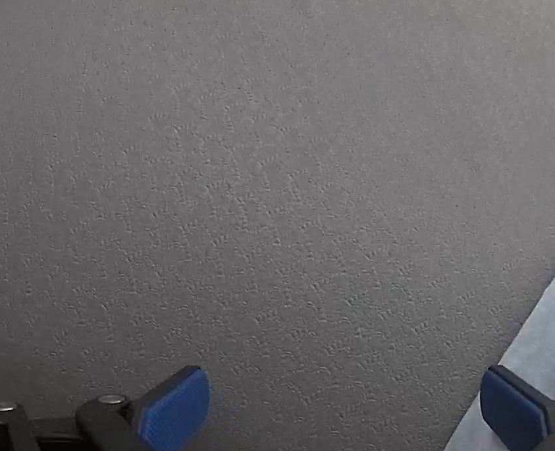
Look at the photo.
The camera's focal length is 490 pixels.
Q1. I need to know if the spot at pixel <44, 255> is closer than 0.1 m to the camera.
A1. no

Q2. The spot at pixel <191, 154> — depth? Measure in m. Leave out the unit.
A2. 0.210

Q3. With the spot at pixel <160, 346> as zero, what's the depth of the spot at pixel <365, 184>? Measure in m. Leave out the unit.
A3. 0.033

Q4. is the spot at pixel <6, 343> more distant from the lens than the spot at pixel <122, 185>
A4. no

Q5. How far from the camera would you say the spot at pixel <478, 240> is? Measure in m. Leave out the unit.
A5. 0.204

